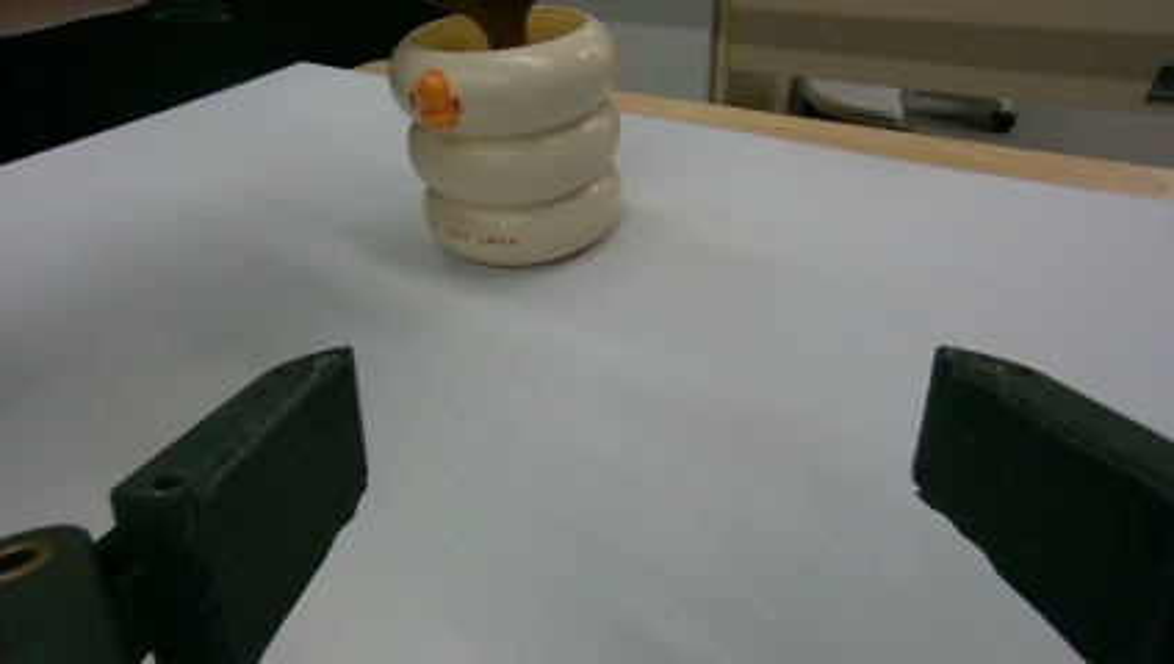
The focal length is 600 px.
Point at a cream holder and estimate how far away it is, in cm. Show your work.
Position in the image: (516, 128)
Endpoints: (500, 50), (526, 265)
Size in pixels = sqrt((526 - 500)^2 + (265 - 50)^2) = 217 px
True size: about 9.3 cm
Distance from the camera = focal length * true size / size in pixels = 600 * 9.3 / 217 = 25.7 cm
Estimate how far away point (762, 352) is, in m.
0.237
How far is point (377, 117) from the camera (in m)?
0.478
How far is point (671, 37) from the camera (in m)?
1.435
